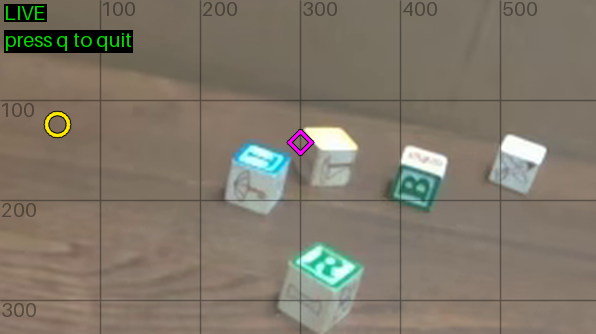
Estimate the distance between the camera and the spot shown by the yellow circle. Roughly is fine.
50 centimetres

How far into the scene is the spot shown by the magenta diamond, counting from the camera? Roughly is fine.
56 centimetres

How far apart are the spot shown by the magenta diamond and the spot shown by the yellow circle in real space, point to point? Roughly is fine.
18 centimetres

